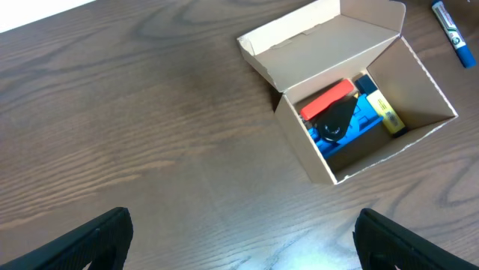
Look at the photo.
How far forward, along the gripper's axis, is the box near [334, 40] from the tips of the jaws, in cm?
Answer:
Approximately 32.8 cm.
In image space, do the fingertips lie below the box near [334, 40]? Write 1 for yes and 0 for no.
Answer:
1.
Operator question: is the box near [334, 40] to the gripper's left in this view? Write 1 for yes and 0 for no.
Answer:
0
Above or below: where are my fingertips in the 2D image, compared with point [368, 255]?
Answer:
Above.
